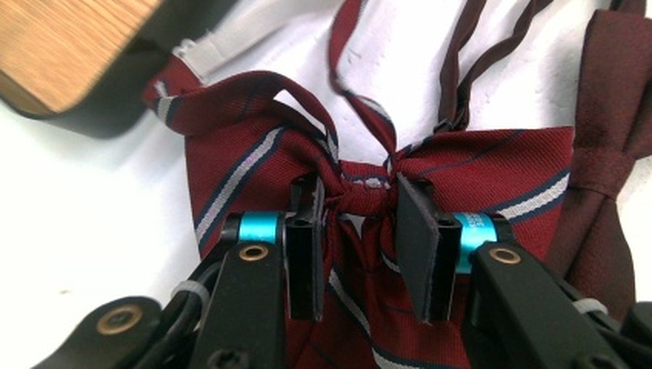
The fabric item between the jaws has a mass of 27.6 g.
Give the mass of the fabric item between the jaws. 27.6 g
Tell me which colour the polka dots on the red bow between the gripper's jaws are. The red bow has no polka dots; it has white and navy stripes.
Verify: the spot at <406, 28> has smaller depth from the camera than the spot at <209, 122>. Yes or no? no
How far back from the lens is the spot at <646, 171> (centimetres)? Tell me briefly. 13 cm.
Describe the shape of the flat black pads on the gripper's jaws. The pads are flat and roughly rectangular.
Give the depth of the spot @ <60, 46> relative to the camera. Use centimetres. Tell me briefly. 14 cm or so.
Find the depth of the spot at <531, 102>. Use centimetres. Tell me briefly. That's 14 cm.
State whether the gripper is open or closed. Partly open
